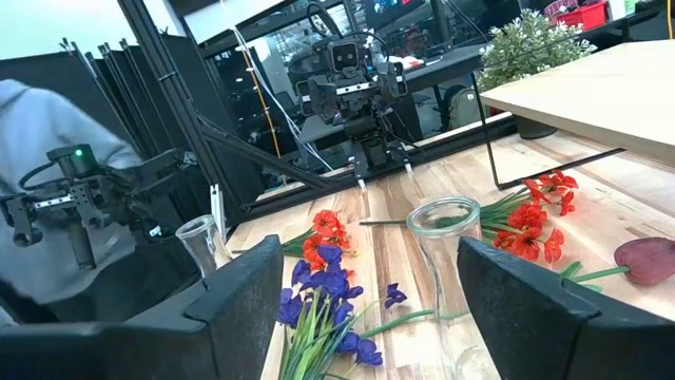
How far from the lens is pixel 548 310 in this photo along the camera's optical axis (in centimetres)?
6.6

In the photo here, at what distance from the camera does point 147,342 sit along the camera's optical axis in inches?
1.69

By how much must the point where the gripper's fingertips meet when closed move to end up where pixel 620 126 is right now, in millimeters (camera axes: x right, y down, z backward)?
(170, -60, -112)

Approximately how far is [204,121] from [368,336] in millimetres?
596

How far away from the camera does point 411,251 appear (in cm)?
44.4

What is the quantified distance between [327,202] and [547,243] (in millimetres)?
446

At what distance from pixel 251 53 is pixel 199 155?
126.57 inches

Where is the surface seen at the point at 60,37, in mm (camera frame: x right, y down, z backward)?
(-1875, -1005, -2233)

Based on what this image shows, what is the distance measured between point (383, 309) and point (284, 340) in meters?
0.11

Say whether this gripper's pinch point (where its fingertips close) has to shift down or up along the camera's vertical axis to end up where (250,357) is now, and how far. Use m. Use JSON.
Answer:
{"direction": "down", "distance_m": 0.020}

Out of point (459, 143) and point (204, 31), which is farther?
point (204, 31)

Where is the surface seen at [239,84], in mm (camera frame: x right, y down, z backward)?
(-1107, -1110, -3612)

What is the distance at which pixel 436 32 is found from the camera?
1.54m

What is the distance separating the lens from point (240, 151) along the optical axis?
0.77 meters

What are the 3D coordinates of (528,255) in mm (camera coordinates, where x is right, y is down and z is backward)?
(189, 68, -349)

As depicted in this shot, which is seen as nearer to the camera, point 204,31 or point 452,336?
point 452,336

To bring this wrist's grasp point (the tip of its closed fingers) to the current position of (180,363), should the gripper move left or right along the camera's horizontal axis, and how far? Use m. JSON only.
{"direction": "left", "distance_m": 0.035}

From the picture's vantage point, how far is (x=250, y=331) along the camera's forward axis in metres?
0.08

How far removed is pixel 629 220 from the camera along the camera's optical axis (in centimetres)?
35.3

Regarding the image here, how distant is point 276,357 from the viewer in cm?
35.0

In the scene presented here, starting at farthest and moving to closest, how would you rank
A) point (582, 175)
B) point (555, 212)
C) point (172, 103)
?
point (172, 103), point (582, 175), point (555, 212)

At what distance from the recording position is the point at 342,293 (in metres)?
0.34

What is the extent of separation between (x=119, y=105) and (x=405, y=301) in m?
2.74

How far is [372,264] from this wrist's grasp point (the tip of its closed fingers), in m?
0.35

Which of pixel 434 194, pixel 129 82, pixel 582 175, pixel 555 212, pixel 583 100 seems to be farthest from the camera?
pixel 129 82

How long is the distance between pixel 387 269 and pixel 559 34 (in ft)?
1.62

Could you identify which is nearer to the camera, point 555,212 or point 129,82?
point 555,212
